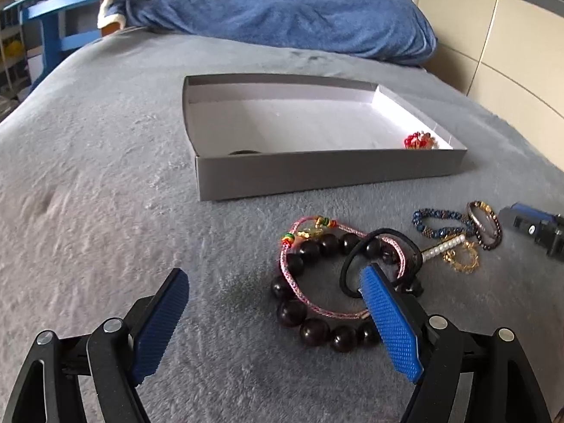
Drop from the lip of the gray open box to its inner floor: 3.5 cm
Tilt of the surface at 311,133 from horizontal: 0°
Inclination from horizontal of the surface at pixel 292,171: 86°
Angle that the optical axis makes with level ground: 43°
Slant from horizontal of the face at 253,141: 1°
